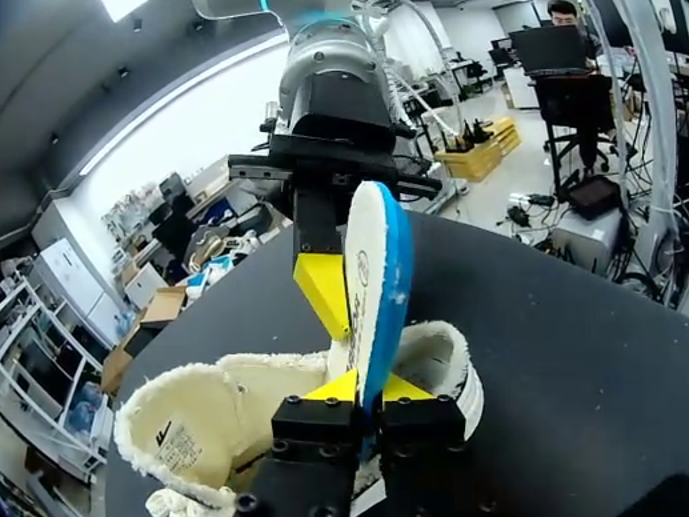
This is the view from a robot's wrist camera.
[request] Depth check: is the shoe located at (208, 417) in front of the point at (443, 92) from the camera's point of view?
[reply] yes
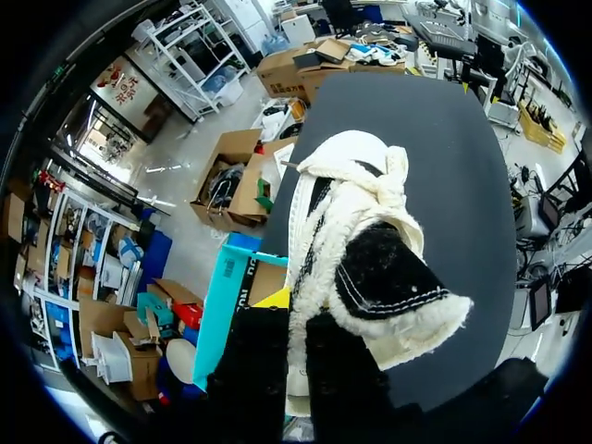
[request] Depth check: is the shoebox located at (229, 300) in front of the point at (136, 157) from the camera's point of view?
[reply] yes
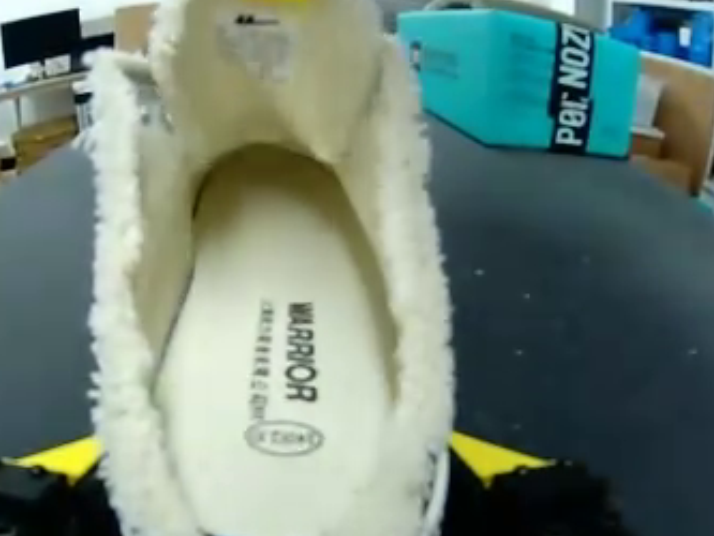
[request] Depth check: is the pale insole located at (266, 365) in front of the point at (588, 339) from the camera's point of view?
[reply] yes
